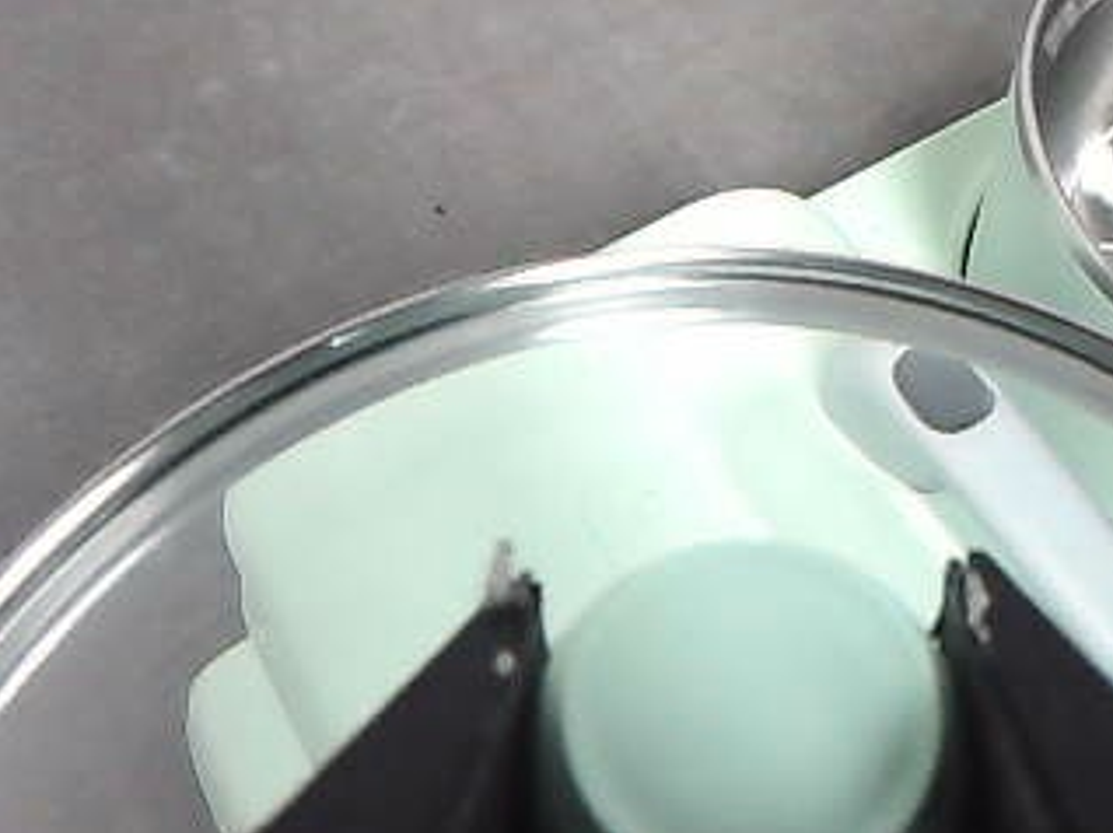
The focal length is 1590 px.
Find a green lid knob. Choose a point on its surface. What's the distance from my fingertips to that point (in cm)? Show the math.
Where the fingertips would meet: at (759, 621), depth ≈ 12.3 cm
Green lid knob: at (740, 754), depth ≈ 9.7 cm
Forward = object depth - fingertip depth = 9.7 - 12.3 = -2.6 cm
Right of the fingertips ≈ -0.1 cm
Down from the fingertips ≈ 0.2 cm
Distance = sqrt(forward^2 + right^2 + down^2) = sqrt((-2.6)^2 + (-0.1)^2 + 0.2^2) = 2.6 cm
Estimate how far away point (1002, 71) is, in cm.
54.2
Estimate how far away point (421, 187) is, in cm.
50.1
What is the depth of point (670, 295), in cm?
18.3
